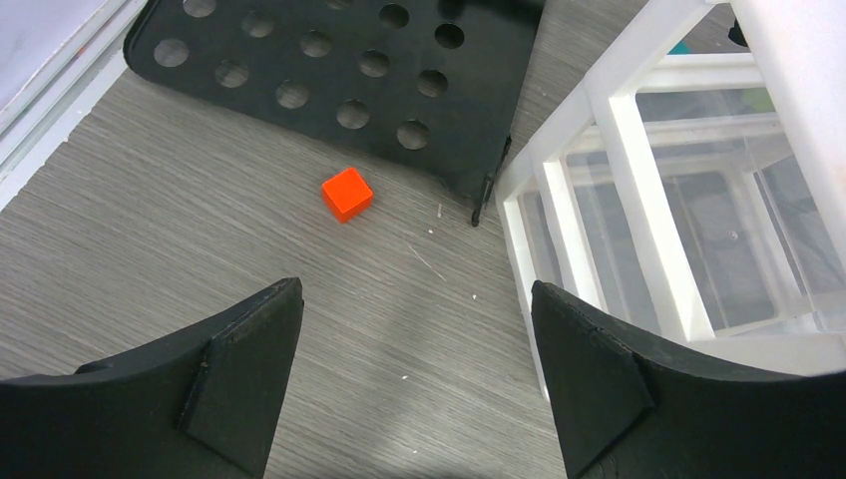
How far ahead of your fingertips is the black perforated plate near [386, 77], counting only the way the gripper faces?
The black perforated plate near [386, 77]: 213 mm.
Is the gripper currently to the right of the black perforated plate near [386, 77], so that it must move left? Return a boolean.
true
